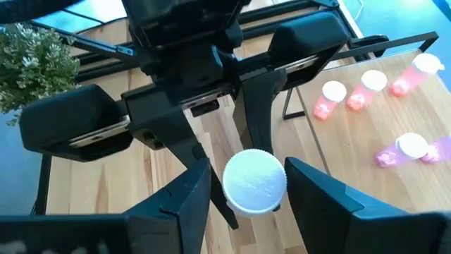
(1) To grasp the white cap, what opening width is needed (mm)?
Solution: about 27 mm
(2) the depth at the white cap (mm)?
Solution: about 94 mm
